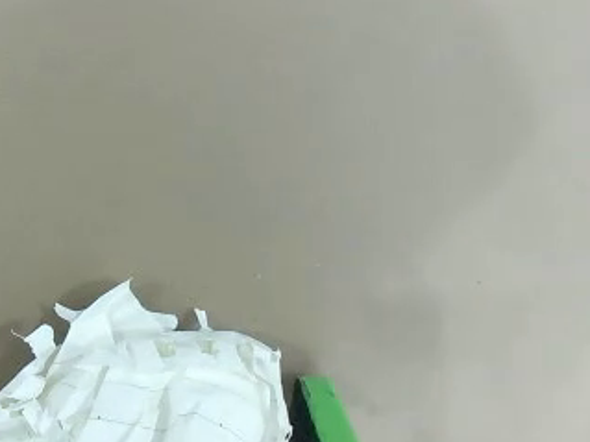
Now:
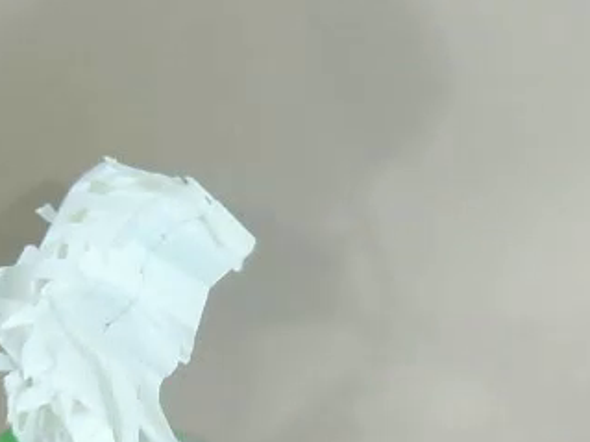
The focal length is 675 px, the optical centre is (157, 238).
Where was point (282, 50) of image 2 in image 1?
[380, 74]
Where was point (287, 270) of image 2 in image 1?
[359, 338]
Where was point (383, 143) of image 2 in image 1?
[486, 191]
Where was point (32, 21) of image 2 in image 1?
[55, 24]
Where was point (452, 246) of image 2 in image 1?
[543, 308]
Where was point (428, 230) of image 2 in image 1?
[521, 290]
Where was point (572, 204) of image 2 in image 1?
out of view
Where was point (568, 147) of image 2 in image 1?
out of view
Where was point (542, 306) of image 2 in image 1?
out of view
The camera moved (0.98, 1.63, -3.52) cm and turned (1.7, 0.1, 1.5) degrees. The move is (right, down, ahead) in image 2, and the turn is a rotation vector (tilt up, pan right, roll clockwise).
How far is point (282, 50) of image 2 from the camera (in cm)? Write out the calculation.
In image 1: (380, 74)
Lens distortion: too large to triangulate
Depth by eye ≈ 14.8 cm
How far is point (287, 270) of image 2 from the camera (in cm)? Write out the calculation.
In image 1: (359, 338)
Lens distortion: too large to triangulate
Depth by eye ≈ 17.6 cm
